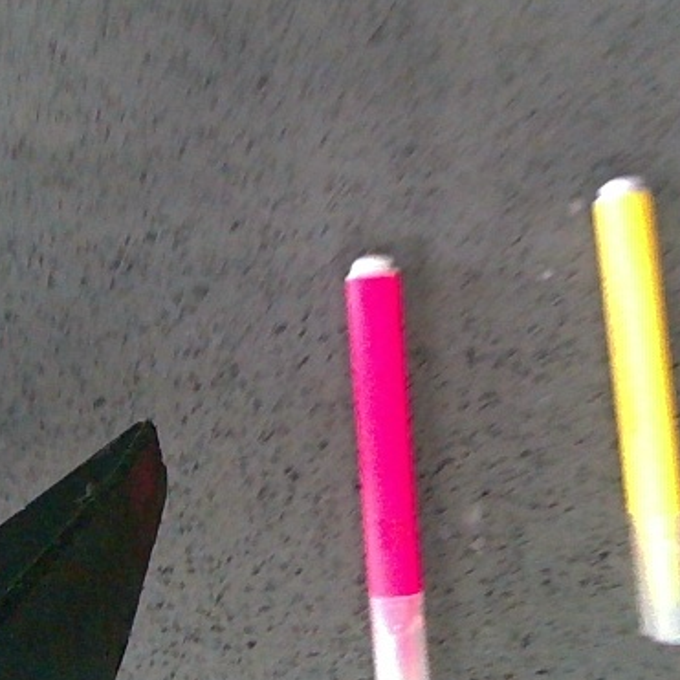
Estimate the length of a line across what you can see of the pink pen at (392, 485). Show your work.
Actual size ~ 1.5 cm
Edges: (361, 488), (414, 484)
Size in the image = sqrt((414 - 361)**2 + (488 - 484)**2) = 53 px
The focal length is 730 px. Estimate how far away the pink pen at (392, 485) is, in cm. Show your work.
Distance = focal length * actual size / size in the image = 730 * 1.5 / 53 = 20.7 cm
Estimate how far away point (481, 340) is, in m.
0.220
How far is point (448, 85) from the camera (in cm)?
22.9
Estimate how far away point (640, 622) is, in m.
0.209
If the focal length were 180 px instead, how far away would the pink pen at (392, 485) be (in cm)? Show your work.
Distance = focal length * actual size / size in the image = 180 * 1.5 / 53 = 5.1 cm
